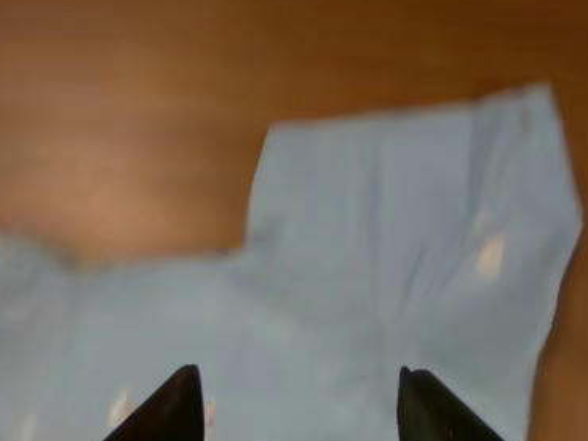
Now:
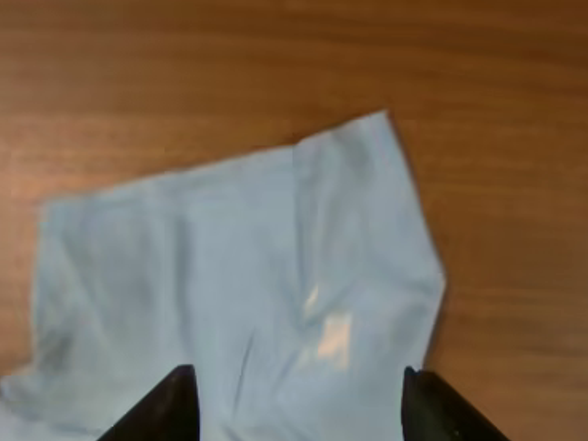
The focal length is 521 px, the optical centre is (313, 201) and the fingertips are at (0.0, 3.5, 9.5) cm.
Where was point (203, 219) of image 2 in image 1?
[395, 154]
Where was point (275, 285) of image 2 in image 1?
[448, 209]
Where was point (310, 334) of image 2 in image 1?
[472, 250]
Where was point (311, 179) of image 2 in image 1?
[484, 134]
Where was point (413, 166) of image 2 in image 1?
[566, 131]
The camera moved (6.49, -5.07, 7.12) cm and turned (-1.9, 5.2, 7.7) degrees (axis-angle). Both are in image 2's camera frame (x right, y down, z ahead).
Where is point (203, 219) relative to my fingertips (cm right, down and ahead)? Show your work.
Match in image 1: (395, 154)
Lens distortion: small
Without the rotation = (395, 154) rotated by (1.9, -5.2, -7.7) degrees = (339, 130)
Shift in x = 339 - 203 = 136 px
Pixels from centre = 339 - 313 = 26 px
Depth = (focal length * move right - pixels from centre * move ahead) / shift = (521 * 6.49 - 26 * 7.12) / 136 = (3381.29 - 185.12) / 136 = 3196.17 / 136 = 23.5 cm
Right of the camera = (x - centre x) * depth / focal length = (203 - 313) * 23.5 / 521 = -5.0 cm
Down from the camera = (y - centre y) * depth / focal length = (219 - 201) * 23.5 / 521 = 0.8 cm
From the fingertips = (right, down, depth) - fingertips = (-5.0, 0.8, 23.5) - (0.0, 3.5, 9.5) = (-5.0, -2.7, 14.0) cm
Between the fingers? no
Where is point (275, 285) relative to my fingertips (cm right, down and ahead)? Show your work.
Match in image 1: (448, 209)
Lens distortion: small
Without the rotation = (448, 209) rotated by (1.9, -5.2, -7.7) degrees = (397, 177)
Shift in x = 397 - 275 = 122 px
Pixels from centre = 397 - 313 = 84 px
Depth = (focal length * move right - pixels from centre * move ahead) / shift = (521 * 6.49 - 84 * 7.12) / 122 = (3381.29 - 598.08) / 122 = 2783.21 / 122 = 22.8 cm
Right of the camera = (x - centre x) * depth / focal length = (275 - 313) * 22.8 / 521 = -1.7 cm
Down from the camera = (y - centre y) * depth / focal length = (285 - 201) * 22.8 / 521 = 3.7 cm
From the fingertips = (right, down, depth) - fingertips = (-1.7, 3.7, 22.8) - (0.0, 3.5, 9.5) = (-1.7, 0.2, 13.3) cm
Between the fingers? no
